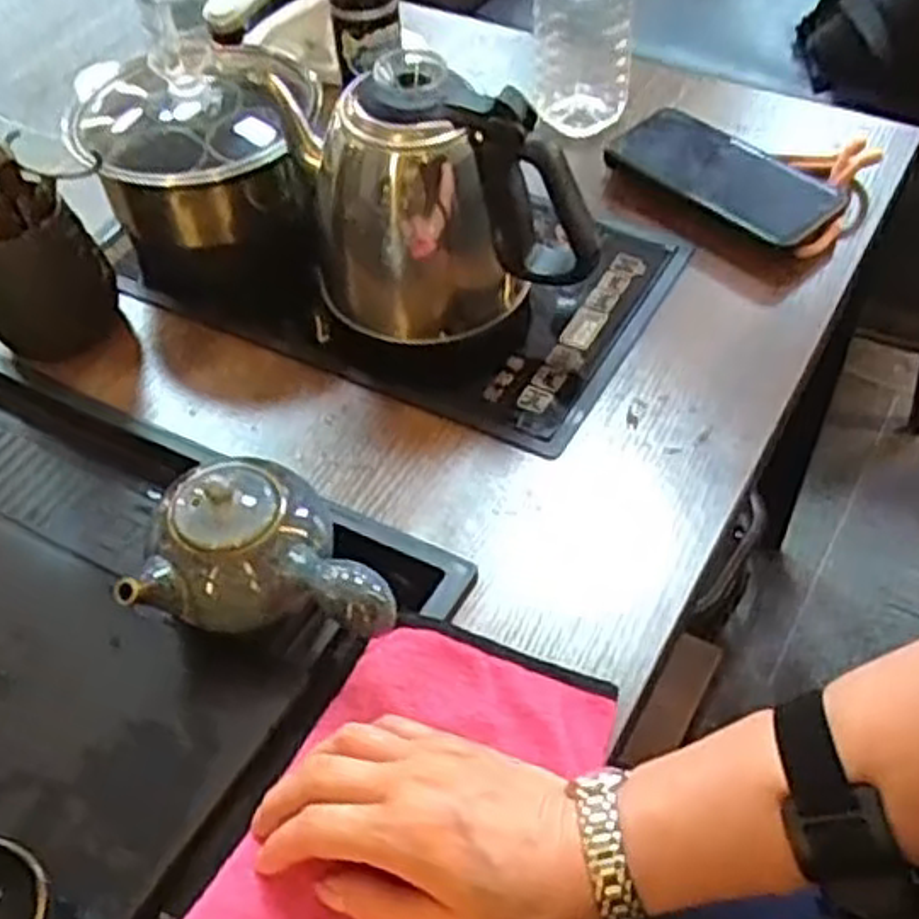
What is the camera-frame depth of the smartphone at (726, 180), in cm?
72.2
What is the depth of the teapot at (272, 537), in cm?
51.2
